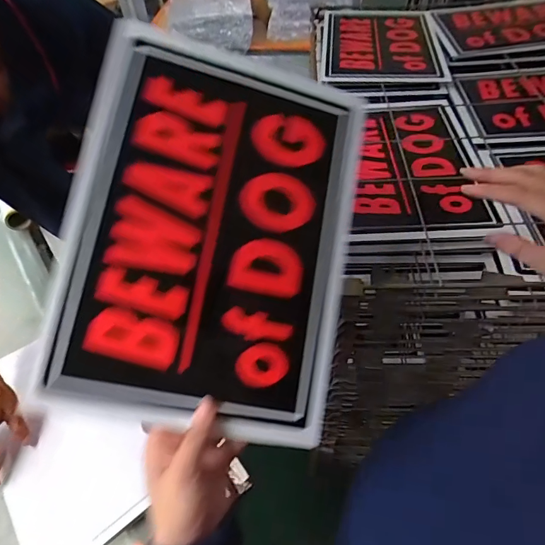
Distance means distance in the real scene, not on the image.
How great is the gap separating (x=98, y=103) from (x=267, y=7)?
167.9cm

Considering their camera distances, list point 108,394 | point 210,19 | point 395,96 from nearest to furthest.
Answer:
point 108,394, point 395,96, point 210,19

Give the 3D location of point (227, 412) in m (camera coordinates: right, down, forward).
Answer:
(-0.040, 0.124, 0.353)

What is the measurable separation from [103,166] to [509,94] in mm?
769

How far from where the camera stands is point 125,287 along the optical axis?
340 millimetres

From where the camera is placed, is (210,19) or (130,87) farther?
(210,19)

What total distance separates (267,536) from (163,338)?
1167 mm

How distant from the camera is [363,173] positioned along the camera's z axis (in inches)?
25.46

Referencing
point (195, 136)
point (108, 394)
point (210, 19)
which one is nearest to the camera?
point (108, 394)

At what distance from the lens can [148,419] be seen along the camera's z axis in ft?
1.104

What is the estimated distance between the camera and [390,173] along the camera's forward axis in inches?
25.55

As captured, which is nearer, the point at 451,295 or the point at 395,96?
the point at 451,295

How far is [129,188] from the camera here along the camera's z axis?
0.351 meters

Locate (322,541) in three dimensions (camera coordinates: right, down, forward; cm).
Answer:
(15.4, 82.8, 123.7)

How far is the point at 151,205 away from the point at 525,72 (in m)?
0.832

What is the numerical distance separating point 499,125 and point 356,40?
39.3 centimetres

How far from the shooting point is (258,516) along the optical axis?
4.095 ft

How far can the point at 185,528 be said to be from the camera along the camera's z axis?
295 millimetres

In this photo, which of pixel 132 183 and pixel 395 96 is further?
pixel 395 96

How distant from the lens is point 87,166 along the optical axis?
0.344 m

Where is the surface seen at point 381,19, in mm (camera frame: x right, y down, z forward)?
(258, -598, 947)

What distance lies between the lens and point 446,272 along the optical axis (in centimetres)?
61.0

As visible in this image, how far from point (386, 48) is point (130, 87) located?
0.719 meters
